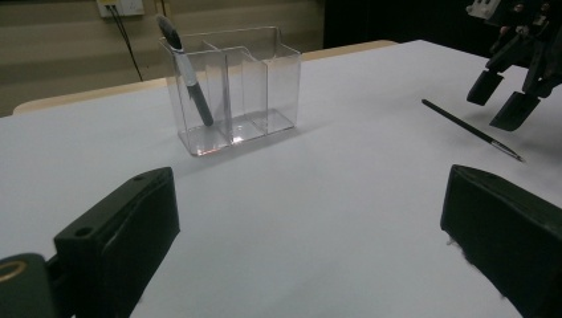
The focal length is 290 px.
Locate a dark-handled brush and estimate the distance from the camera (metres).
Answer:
(186, 73), 0.236 metres

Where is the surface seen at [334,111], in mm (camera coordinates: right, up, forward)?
(71, 61, 376)

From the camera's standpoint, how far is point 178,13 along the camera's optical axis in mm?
1375

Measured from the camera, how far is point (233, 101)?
0.899 feet

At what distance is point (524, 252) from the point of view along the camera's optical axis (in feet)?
0.209

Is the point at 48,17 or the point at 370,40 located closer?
the point at 48,17

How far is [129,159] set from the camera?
282 mm

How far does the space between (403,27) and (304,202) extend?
4.432 feet

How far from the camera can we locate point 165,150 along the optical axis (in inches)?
11.63

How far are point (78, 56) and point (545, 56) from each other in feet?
4.892

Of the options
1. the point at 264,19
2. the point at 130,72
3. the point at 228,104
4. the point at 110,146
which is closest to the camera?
the point at 228,104

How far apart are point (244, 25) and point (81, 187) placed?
1.555 meters

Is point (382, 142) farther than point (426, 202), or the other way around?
point (382, 142)

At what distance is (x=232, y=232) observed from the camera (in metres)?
0.213

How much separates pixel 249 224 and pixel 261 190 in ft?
0.130

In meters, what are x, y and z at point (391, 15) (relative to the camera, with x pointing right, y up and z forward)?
(0.524, 0.677, 1.343)

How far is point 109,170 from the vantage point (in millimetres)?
267

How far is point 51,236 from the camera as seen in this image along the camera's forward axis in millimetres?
206
